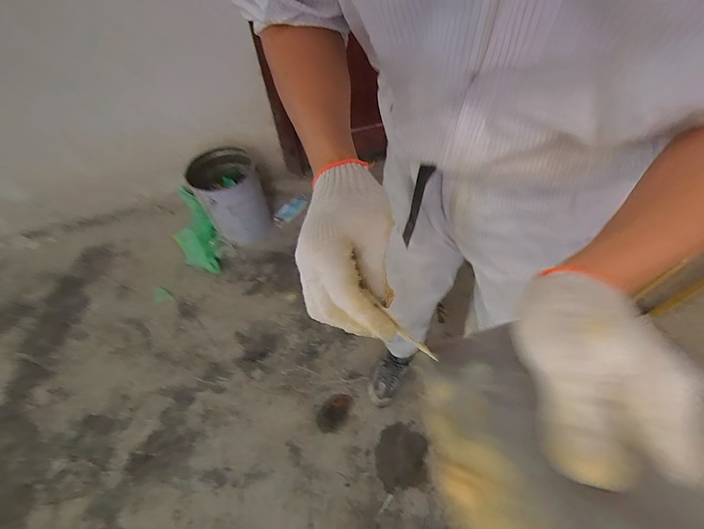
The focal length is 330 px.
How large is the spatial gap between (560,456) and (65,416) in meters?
1.507

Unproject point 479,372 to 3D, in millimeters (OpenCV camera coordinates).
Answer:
(90, 76, 230)

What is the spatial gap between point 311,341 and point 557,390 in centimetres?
117.5

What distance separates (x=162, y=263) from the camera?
1569 mm

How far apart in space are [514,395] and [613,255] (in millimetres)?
125

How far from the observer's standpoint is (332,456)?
1059mm

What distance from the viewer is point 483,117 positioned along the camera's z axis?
0.335 m

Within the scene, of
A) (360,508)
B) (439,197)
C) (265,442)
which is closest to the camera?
(439,197)

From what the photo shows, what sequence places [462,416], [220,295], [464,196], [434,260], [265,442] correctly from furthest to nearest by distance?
[220,295]
[265,442]
[434,260]
[464,196]
[462,416]

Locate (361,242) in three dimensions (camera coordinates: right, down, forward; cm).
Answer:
(0.8, -1.7, 25.1)

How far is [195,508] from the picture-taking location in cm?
100.5

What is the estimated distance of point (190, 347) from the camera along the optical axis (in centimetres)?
130.3

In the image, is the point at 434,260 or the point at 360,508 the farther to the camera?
the point at 360,508

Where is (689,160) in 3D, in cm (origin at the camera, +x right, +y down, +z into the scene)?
(25.0, -7.6, 24.2)

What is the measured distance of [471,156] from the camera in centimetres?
36.7

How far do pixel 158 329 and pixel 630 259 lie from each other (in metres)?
1.515

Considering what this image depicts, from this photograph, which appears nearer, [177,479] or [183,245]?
[177,479]

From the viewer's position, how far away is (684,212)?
22.7 centimetres

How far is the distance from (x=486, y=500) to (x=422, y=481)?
3.370 ft

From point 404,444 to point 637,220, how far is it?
1.043 meters

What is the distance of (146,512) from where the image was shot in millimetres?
1014

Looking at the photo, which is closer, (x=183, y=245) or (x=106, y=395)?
(x=106, y=395)

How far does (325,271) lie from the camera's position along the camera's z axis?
0.238 metres
